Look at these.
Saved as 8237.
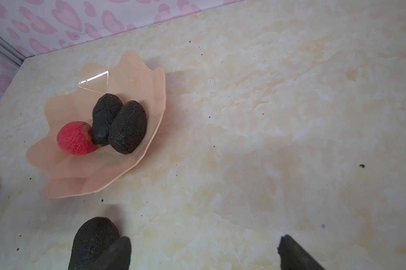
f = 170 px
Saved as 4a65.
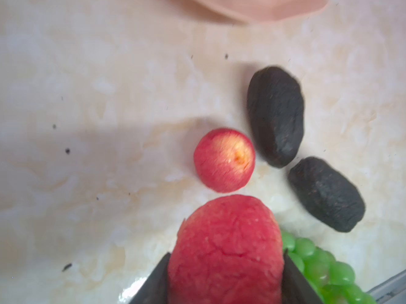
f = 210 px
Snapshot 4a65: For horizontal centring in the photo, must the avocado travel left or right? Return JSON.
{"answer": "left"}
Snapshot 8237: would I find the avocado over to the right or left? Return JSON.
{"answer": "left"}
